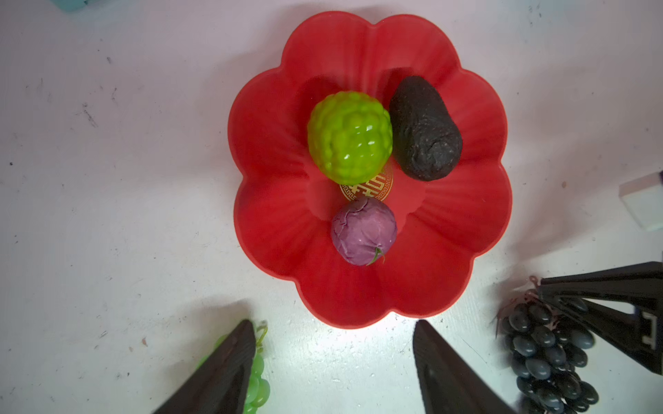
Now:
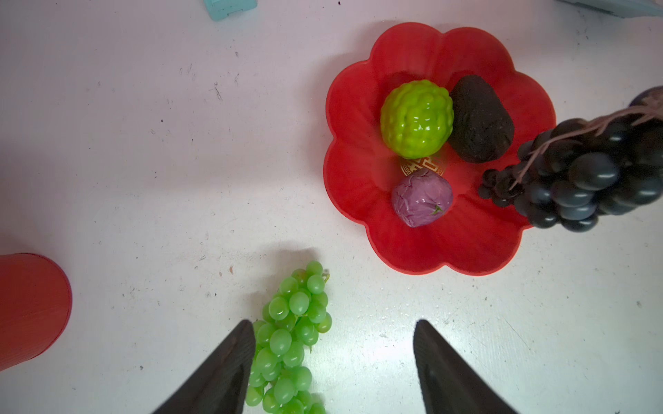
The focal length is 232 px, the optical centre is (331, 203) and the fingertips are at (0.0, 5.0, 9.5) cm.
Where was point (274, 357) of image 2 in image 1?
out of view
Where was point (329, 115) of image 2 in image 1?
[234, 147]
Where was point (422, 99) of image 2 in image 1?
[348, 122]
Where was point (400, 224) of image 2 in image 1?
[341, 266]
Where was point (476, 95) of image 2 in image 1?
[418, 105]
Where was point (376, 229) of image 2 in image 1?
[311, 280]
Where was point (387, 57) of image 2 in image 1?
[305, 59]
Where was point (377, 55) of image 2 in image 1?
[292, 59]
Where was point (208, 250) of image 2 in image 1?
[110, 323]
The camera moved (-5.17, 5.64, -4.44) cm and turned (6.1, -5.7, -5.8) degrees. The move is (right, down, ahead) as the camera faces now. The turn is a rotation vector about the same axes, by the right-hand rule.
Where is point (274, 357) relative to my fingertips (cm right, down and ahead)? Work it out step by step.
In image 1: out of view, so can't triangulate
Estimated depth ~ 20.1 cm
Right of the camera ~ -5.0 cm
Down from the camera ~ 12.5 cm
From the fingertips = (right, down, depth) - fingertips = (-5.0, 12.5, 20.1) - (0.0, 5.0, 9.5) = (-5.0, 7.5, 10.6) cm
Between the fingers? no
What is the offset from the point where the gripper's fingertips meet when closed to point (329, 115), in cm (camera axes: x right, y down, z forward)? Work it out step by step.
In image 1: (234, 147)
Lens distortion: small
With the camera's turn undone = (234, 147) rotated by (-6.1, 5.7, 5.8) degrees = (266, 166)
Disparity in x = 266 - 329 = -63 px
Pixels from centre = 266 - 331 = -65 px
Depth = (focal length * move right - pixels from centre * move ahead) / disparity = (232 * (-5.17) - (-65) * (-4.44)) / (-63) = (-1199.44 - 288.6) / (-63) = -1488.04 / (-63) = 23.6 cm
Right of the camera ~ -0.3 cm
Down from the camera ~ -8.5 cm
From the fingertips = (right, down, depth) - fingertips = (-0.3, -8.5, 23.6) - (0.0, 5.0, 9.5) = (-0.3, -13.5, 14.1) cm
Between the fingers? no
